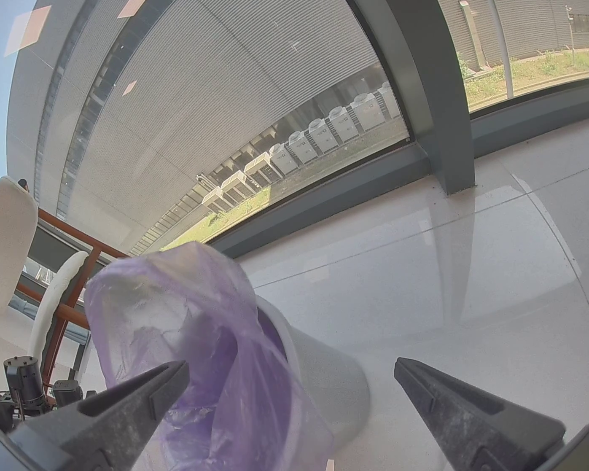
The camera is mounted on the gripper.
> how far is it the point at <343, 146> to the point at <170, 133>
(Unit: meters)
0.441 meters
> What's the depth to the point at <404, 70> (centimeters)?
28.2 centimeters
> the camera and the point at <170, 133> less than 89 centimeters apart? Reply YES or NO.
YES
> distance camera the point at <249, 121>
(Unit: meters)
0.482 meters
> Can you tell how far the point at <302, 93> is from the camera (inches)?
16.9 inches
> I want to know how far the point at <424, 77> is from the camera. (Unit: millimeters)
238 millimeters
